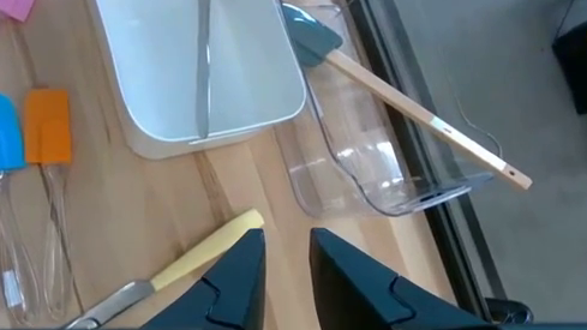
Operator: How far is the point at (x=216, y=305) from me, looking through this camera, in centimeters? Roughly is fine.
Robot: The distance between the lens and the point at (x=216, y=305) is 6 centimeters.
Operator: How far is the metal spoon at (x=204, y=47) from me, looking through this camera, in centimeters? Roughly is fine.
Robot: The distance between the lens and the metal spoon at (x=204, y=47) is 37 centimeters.
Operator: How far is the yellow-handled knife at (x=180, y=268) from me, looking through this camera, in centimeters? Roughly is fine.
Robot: The distance between the lens and the yellow-handled knife at (x=180, y=268) is 31 centimeters.
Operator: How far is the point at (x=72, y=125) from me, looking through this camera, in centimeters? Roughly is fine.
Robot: The distance between the lens and the point at (x=72, y=125) is 30 centimeters.
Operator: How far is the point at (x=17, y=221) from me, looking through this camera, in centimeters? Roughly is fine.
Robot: The distance between the lens and the point at (x=17, y=221) is 26 centimeters.
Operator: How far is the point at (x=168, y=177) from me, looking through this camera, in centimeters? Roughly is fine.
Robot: The distance between the lens and the point at (x=168, y=177) is 33 centimeters.
